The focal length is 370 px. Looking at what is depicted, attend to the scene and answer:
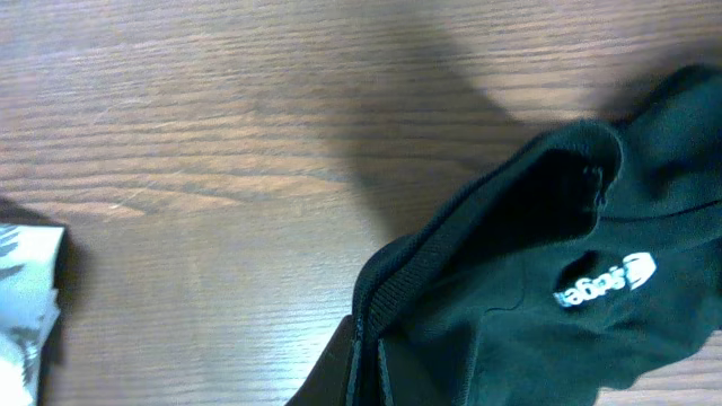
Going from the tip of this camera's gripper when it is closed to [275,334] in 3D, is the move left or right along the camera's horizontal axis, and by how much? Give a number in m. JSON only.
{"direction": "left", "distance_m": 0.063}

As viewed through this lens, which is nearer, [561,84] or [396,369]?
[396,369]

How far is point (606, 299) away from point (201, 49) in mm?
350

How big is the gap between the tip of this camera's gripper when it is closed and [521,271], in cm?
18.1

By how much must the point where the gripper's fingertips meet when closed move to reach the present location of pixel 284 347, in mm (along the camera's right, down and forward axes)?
(-56, 71, 169)

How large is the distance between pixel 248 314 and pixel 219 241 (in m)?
0.058

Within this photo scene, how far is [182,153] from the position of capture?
11.14 inches

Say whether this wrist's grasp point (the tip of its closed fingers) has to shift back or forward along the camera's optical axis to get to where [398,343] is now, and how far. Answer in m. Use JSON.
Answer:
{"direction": "back", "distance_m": 0.021}

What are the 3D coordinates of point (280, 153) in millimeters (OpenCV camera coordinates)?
(-64, -38, 280)

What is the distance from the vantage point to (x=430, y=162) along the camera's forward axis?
27.4cm

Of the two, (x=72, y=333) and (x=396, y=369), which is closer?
(x=396, y=369)

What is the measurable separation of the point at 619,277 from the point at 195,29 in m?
0.364

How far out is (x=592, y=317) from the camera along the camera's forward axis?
24.2cm

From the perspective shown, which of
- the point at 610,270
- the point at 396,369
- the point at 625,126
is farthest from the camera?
the point at 625,126

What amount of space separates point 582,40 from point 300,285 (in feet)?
0.934

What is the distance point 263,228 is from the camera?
27.4 centimetres

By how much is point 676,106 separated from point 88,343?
45.6 centimetres

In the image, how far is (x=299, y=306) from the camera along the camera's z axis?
267 mm

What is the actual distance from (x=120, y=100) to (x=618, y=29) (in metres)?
0.395

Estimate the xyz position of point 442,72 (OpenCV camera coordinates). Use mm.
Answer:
(61, -101, 281)

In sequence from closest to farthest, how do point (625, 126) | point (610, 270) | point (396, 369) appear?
point (396, 369), point (610, 270), point (625, 126)

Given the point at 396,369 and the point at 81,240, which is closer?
the point at 396,369

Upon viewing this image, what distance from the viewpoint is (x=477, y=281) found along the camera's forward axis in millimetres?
235

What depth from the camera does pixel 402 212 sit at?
27.1 centimetres

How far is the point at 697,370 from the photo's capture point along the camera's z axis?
0.251 m

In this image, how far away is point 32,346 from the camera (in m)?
0.242

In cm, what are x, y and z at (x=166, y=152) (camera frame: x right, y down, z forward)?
(-15.3, -3.9, 28.3)
